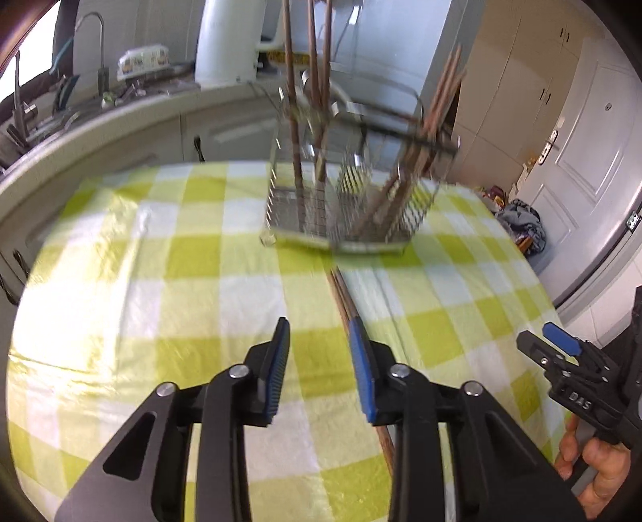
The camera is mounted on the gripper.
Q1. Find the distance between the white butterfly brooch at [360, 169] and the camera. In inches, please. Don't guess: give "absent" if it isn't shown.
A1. absent

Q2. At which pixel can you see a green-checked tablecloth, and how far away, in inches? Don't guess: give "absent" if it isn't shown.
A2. [160, 281], 7.8 inches

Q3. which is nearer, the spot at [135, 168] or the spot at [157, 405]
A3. the spot at [157, 405]

